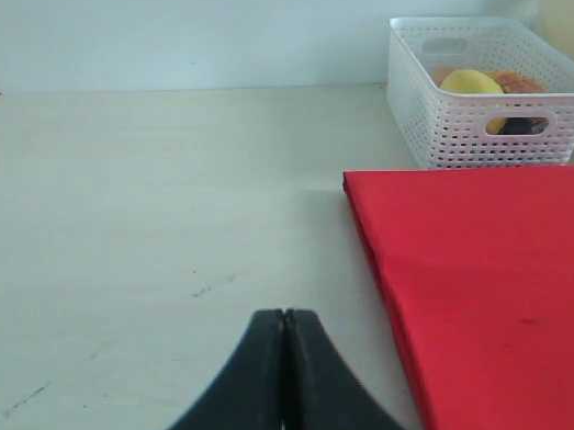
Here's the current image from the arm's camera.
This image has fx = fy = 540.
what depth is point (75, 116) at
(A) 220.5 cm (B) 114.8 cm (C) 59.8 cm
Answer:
C
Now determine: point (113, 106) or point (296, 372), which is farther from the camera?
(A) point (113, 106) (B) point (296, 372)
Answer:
A
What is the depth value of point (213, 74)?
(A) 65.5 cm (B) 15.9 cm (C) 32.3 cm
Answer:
A
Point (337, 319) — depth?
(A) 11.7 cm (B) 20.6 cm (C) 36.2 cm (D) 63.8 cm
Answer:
C
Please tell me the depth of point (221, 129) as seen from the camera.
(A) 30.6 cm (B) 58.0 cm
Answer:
B
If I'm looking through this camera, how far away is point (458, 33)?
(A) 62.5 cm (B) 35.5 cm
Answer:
A
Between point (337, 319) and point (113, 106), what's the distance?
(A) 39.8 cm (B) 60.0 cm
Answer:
A
